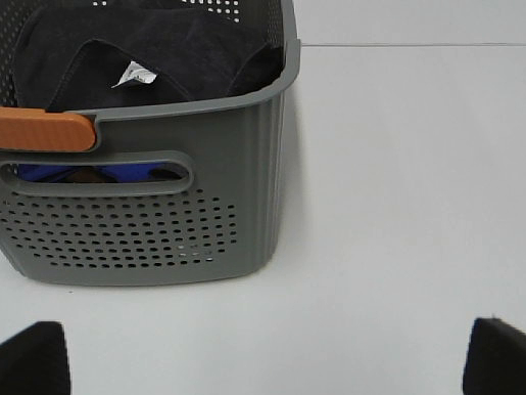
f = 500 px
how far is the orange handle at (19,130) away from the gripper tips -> approx. 21.1 cm
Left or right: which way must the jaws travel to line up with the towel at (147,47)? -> left
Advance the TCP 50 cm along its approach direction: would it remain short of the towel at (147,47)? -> no
